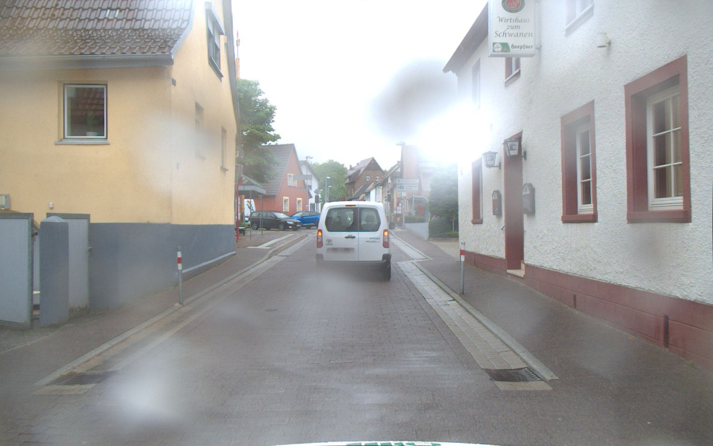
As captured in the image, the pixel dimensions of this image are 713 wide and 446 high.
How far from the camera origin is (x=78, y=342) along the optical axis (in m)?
7.51

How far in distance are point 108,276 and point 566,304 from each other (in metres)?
7.37

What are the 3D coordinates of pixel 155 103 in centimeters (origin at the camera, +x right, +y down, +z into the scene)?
(-427, -228, 1236)

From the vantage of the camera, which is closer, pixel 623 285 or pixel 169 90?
pixel 623 285

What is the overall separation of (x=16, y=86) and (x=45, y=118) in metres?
1.03

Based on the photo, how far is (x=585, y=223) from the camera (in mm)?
8771

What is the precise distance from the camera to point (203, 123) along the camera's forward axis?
1534cm

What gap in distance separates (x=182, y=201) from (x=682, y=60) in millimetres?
10083

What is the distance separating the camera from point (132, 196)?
12.4m

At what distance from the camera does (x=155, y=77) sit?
12.4 metres

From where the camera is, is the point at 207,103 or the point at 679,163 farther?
the point at 207,103

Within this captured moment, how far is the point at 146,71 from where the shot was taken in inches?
487

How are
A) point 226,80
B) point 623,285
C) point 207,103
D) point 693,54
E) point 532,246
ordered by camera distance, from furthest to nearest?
point 226,80 > point 207,103 > point 532,246 > point 623,285 > point 693,54

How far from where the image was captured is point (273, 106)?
36.7m

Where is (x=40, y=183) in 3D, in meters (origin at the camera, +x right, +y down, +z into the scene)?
(-6.61, -0.71, 12.30)

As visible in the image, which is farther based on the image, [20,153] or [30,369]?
[20,153]

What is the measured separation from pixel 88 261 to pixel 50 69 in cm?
451

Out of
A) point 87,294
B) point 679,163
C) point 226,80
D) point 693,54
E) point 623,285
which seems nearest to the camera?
point 693,54

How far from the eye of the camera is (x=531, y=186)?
11.1 metres

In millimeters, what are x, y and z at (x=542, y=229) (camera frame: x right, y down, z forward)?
(3206, 174, 10683)

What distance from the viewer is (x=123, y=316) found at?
9245mm

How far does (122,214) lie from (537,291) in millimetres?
8358

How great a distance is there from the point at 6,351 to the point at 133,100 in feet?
21.5
